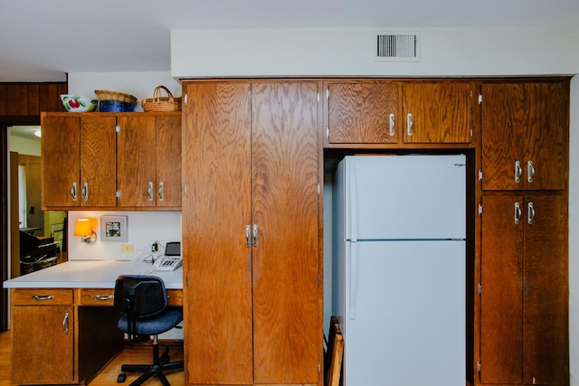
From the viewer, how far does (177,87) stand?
289cm

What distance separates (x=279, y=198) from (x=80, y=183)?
1693 mm

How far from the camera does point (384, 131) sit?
211cm

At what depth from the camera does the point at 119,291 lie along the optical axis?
6.86 feet

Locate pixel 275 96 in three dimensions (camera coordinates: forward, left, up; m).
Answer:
(2.11, 0.10, 0.67)

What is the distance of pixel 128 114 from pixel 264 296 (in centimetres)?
183

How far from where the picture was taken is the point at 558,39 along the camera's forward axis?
205cm

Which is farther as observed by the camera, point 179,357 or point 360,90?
point 179,357

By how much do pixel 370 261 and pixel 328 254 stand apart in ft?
2.41

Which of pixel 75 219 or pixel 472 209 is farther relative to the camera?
pixel 75 219

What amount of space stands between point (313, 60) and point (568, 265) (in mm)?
2249

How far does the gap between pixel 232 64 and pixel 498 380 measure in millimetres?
2825

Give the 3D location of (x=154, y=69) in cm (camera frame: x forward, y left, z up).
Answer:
(279, 124, 113)

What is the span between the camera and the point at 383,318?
204 centimetres

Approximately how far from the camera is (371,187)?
2037mm

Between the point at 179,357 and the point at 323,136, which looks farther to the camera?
the point at 179,357

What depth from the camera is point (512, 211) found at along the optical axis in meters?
2.11

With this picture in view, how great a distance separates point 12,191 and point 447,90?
4.38 metres

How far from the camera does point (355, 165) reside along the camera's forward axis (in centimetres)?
203

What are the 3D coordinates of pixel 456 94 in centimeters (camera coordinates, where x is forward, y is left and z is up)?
(211, -115, 68)

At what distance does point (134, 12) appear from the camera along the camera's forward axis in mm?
1883
